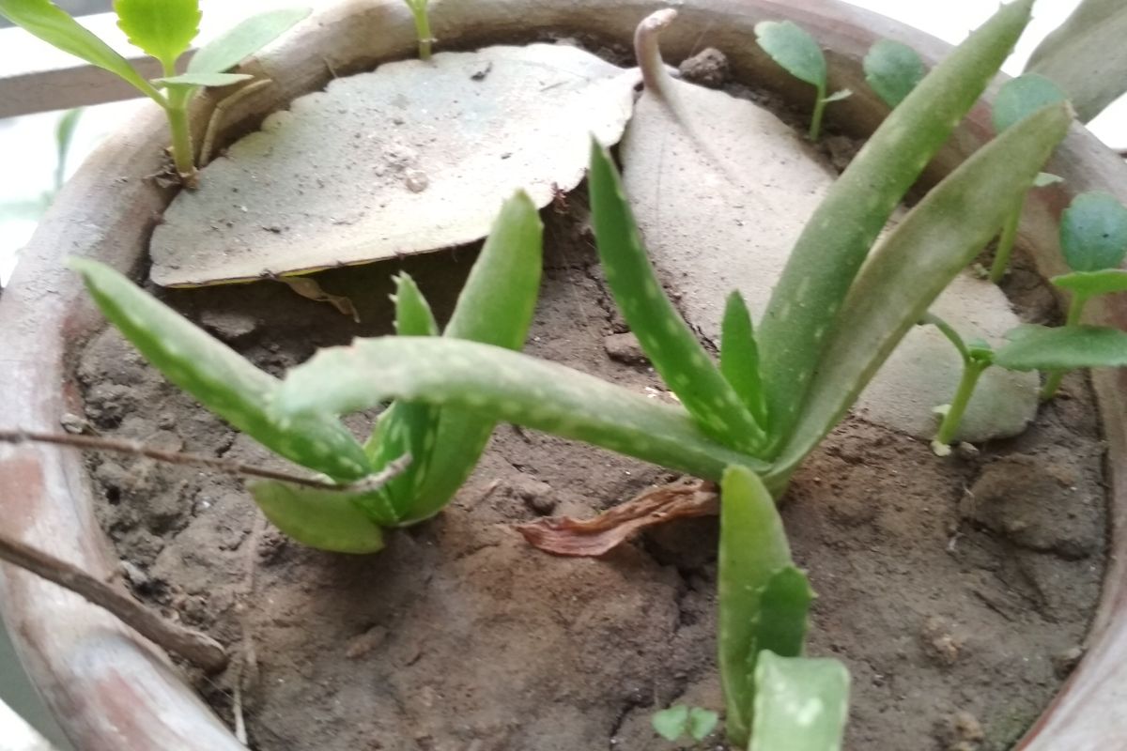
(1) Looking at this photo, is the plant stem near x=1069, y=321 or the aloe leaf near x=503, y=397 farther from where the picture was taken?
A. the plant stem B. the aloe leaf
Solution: A
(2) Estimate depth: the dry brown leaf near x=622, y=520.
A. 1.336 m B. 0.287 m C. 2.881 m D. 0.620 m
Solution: B
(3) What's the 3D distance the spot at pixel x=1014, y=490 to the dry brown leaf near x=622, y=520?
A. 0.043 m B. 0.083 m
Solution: B
